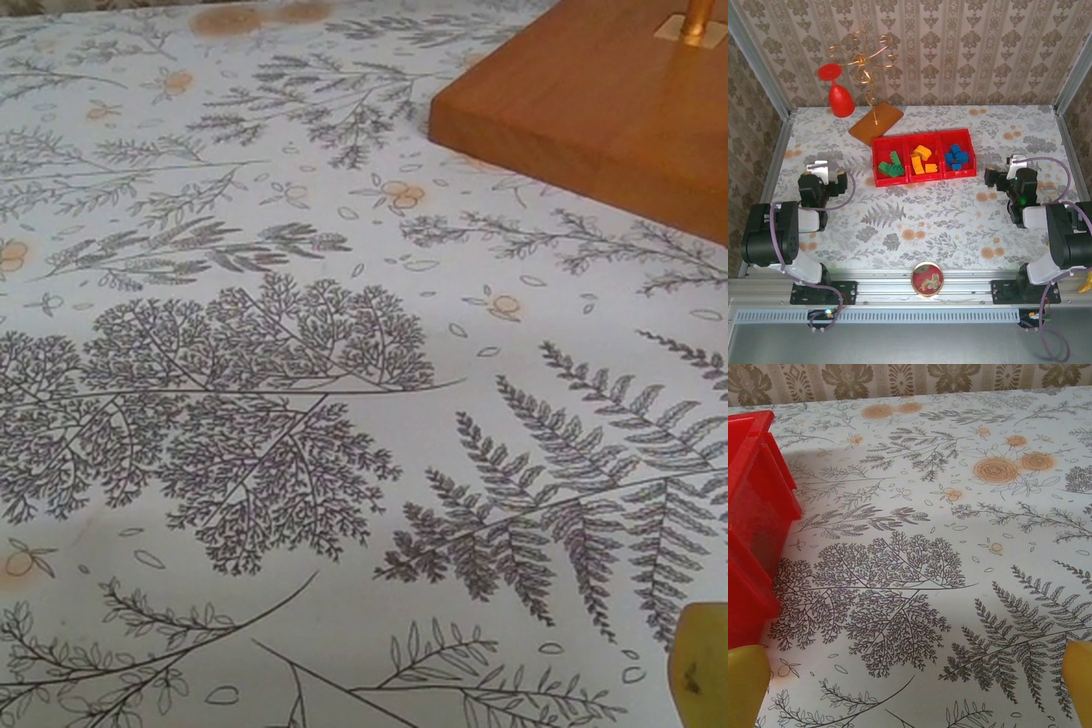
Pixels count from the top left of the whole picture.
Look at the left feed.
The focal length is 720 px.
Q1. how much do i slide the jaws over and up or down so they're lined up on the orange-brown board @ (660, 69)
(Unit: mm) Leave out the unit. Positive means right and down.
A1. [141, -61]

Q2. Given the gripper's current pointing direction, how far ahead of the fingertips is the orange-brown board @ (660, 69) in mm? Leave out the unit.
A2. 238

